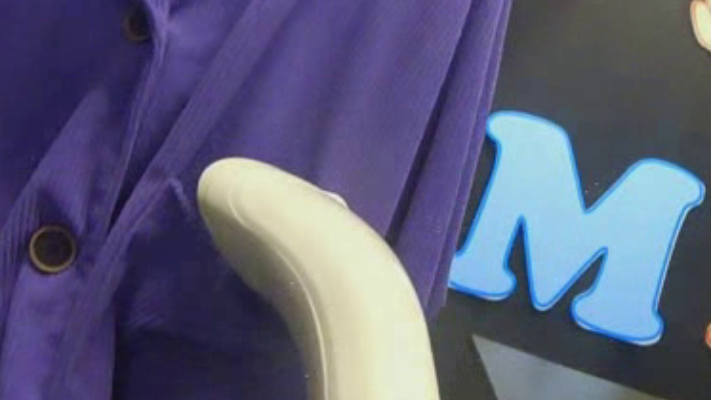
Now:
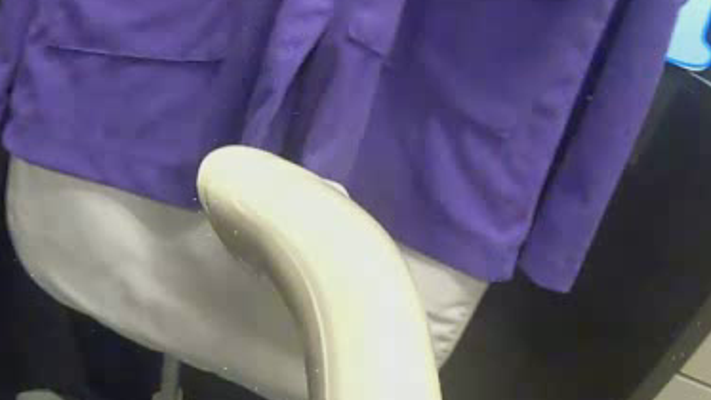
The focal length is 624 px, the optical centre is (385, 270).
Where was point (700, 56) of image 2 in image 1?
[501, 284]
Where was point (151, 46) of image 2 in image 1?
out of view
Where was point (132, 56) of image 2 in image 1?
out of view
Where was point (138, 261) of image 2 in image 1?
out of view
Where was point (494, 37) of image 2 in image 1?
out of view
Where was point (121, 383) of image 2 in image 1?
out of view
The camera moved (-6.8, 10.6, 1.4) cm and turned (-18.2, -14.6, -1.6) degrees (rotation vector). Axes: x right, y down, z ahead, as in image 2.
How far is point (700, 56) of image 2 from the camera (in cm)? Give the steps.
In image 1: (501, 284)
Lens distortion: too large to triangulate
Depth ≈ 75.3 cm
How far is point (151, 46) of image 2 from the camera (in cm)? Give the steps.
In image 1: out of view, so can't triangulate
Depth ≈ 29.8 cm
